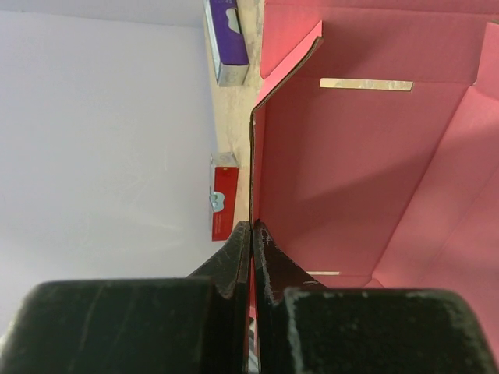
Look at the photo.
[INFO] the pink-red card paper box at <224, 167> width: 46 mm
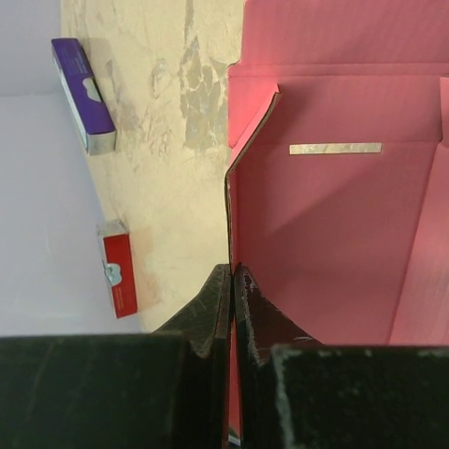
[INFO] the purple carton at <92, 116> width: 46 mm
